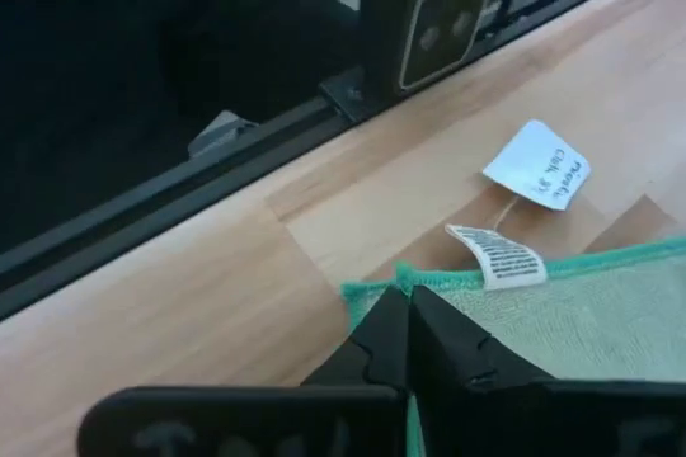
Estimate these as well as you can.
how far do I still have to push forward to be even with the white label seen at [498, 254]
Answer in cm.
3.6 centimetres forward.

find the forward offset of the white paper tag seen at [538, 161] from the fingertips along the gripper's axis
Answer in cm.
Close to 7.9 centimetres.

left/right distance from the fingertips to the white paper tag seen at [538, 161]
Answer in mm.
Should be 64 millimetres right.

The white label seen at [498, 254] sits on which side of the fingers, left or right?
From what I can see, right.

